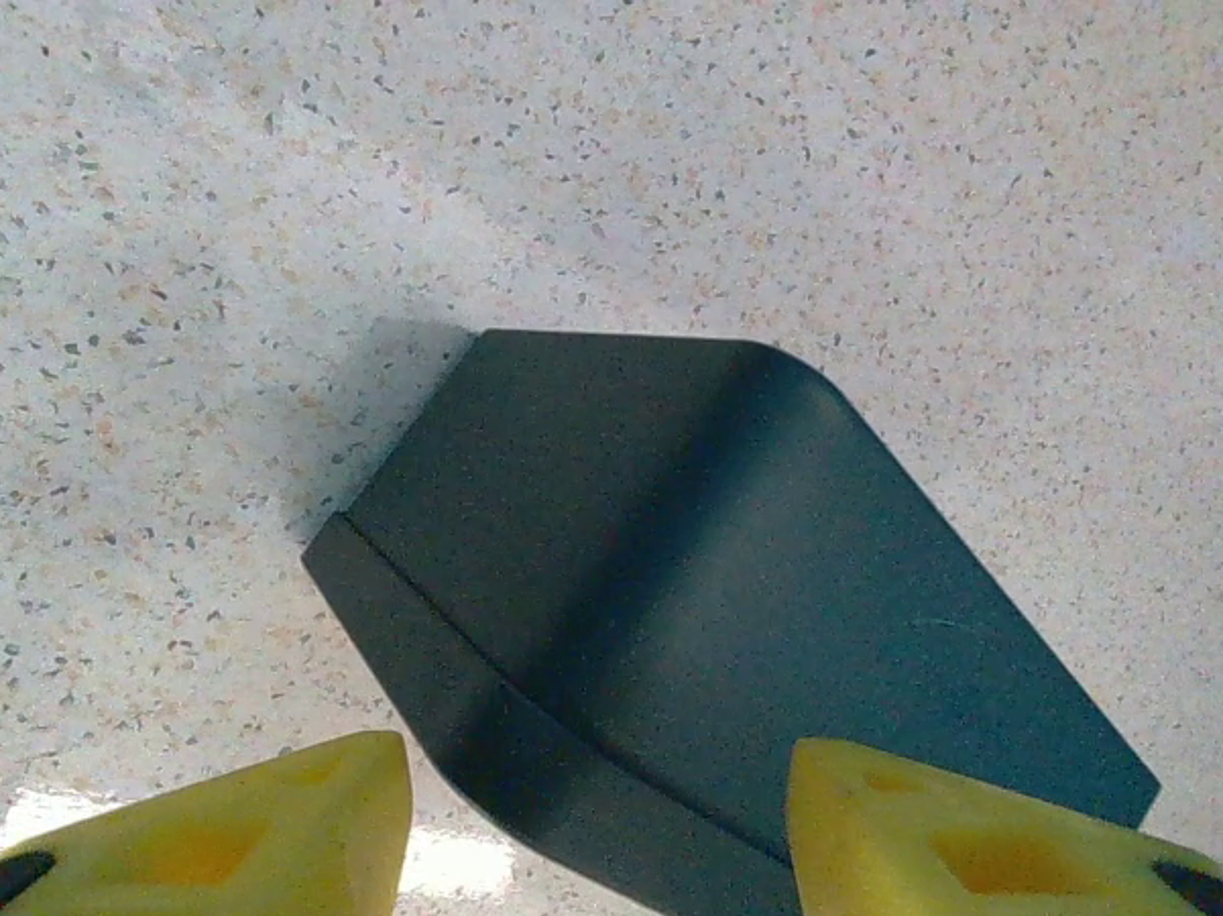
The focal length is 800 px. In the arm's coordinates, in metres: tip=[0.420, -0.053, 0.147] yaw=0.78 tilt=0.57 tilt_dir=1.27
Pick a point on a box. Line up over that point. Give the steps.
Box: at (709, 611)
Where the gripper would land: (565, 747)
Gap right in the picture ≈ 0.022 m
Gap up in the picture ≈ 0.014 m
Picture right, in the arm's axes = (cos(yaw), sin(yaw)) = (cos(0.78), sin(0.78)) = (0.711, 0.703)
Picture up, in the arm's axes = (-sin(yaw), cos(yaw)) = (-0.703, 0.711)
Move = gap right × picture right + gap up × picture up = 0.022 × (0.711, 0.703) + 0.014 × (-0.703, 0.711) = (0.006, 0.025) m
Goal = tip + move = (0.420, -0.053) + (0.006, 0.025) = (0.426, -0.028) m
Length of the move = √(0.006² + 0.025²) = 0.026 m
Lined up to begin with (within 0.02 m)? 0.026 ≥ 0.02, so no
